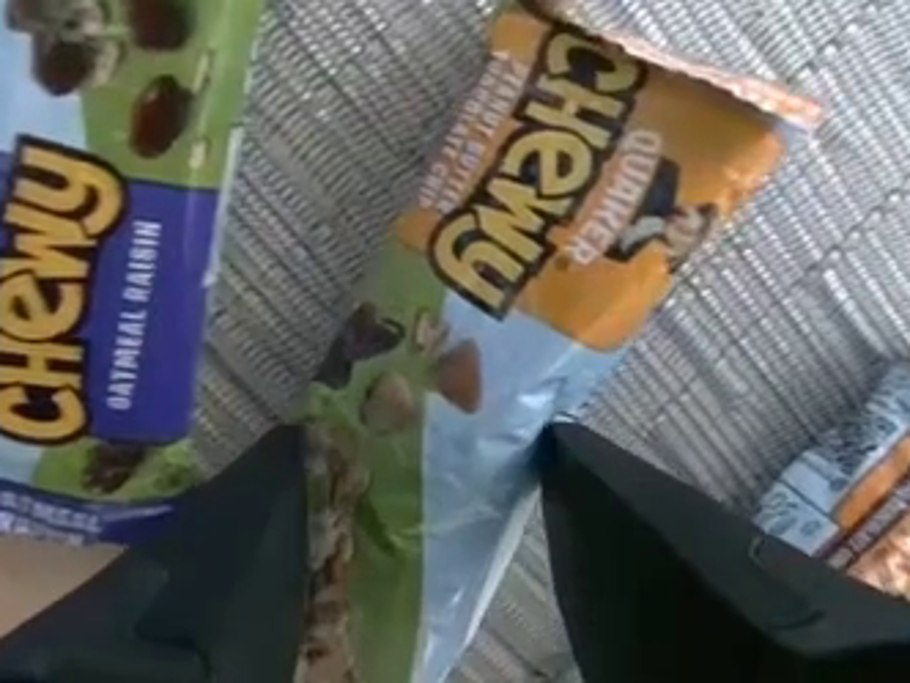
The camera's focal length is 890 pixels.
Operator: Let me know the depth of the purple-and-green bar at (94, 168). (in cm) Roughly is fine.
Robot: The distance from the camera to the purple-and-green bar at (94, 168) is 9 cm.
Operator: What horizontal-and-vertical displacement aligns the gripper with the purple-and-green bar at (94, 168)? (in cm) Roughly is fine.
Robot: For the TCP to aim directly at the purple-and-green bar at (94, 168), the required in-plane correction is 4 cm left and 4 cm up.
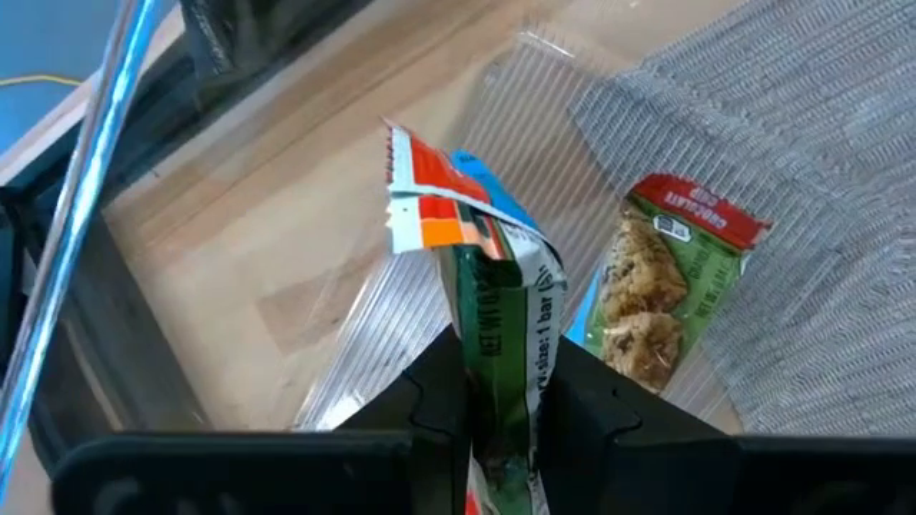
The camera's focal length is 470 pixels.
Operator: Let me know the depth of the green granola bar at (493, 292). (in cm) Roughly is fine.
Robot: The distance from the camera to the green granola bar at (493, 292) is 7 cm.
Operator: What horizontal-and-vertical displacement aligns the gripper with the green granola bar at (493, 292)? (in cm) Roughly is fine.
Robot: For the TCP to aim directly at the green granola bar at (493, 292), the required in-plane correction is 1 cm left and 3 cm up.
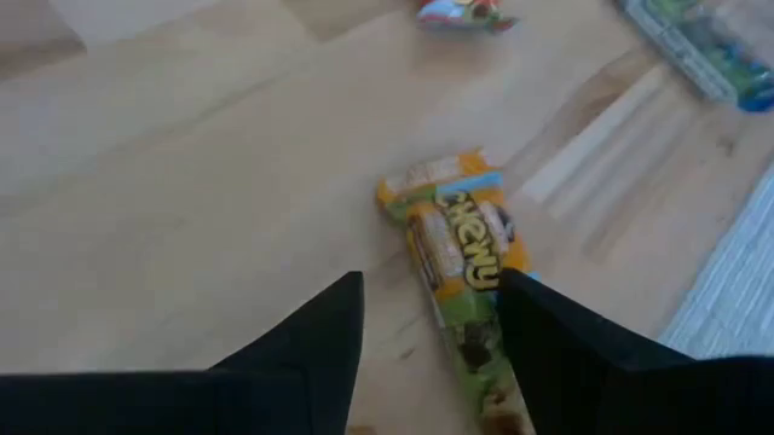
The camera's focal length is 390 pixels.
Operator: Let me know the depth of the flat green-and-orange foil-wrapped granola bar at (460, 272). (in cm) Roughly is fine.
Robot: The distance from the camera to the flat green-and-orange foil-wrapped granola bar at (460, 272) is 11 cm.
